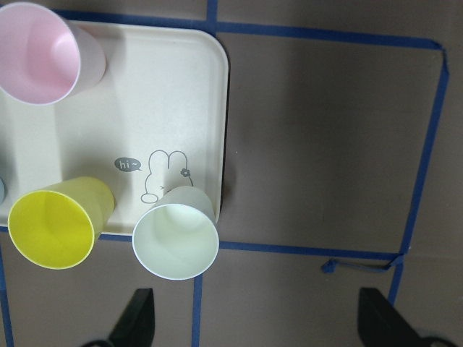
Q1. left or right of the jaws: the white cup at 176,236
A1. left

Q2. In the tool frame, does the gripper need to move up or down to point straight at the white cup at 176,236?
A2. down

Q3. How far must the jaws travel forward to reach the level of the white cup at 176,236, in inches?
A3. roughly 8.0 in

